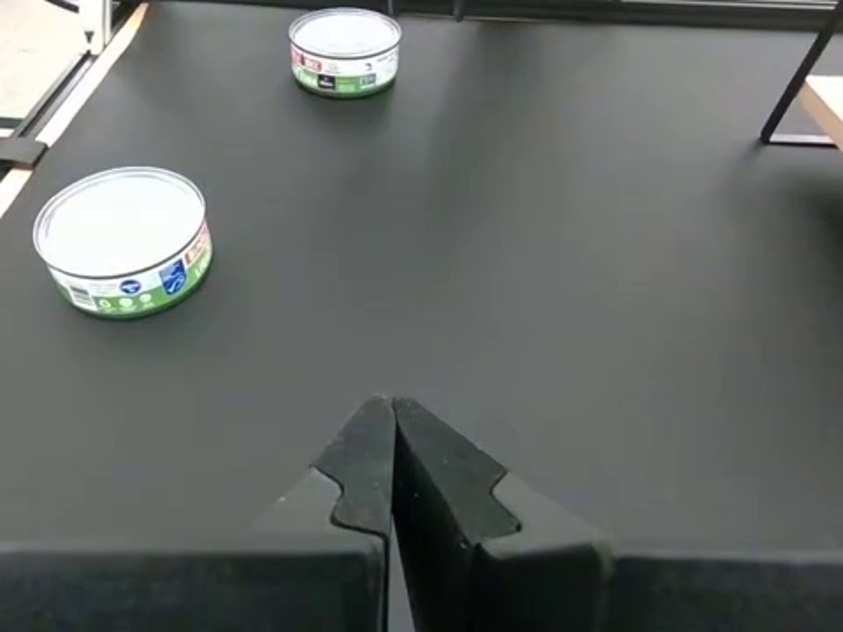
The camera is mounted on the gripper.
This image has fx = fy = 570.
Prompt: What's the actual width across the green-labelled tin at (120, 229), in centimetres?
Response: I'd say 7.7 centimetres.

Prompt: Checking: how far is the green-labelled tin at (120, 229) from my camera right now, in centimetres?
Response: About 28.6 centimetres from the camera.

